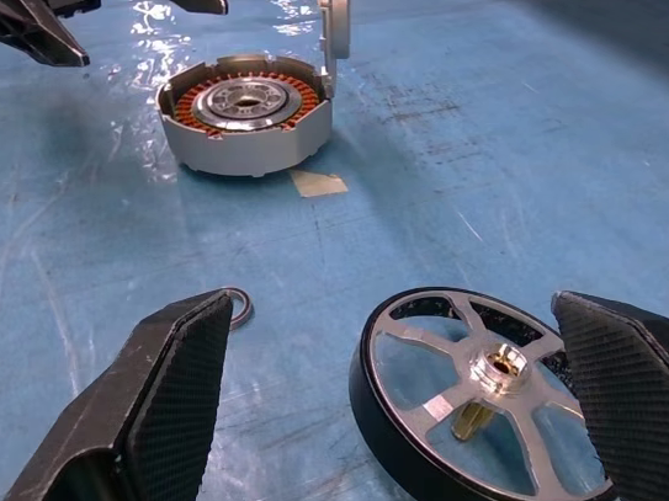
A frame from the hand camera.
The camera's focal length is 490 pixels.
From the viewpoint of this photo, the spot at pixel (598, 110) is 33 centimeters away.
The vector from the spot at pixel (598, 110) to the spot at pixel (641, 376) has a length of 31 centimeters.
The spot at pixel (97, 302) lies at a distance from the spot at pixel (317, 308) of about 9 centimeters.
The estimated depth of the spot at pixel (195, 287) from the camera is 21 centimeters.
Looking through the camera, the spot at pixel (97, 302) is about 21 centimeters away.
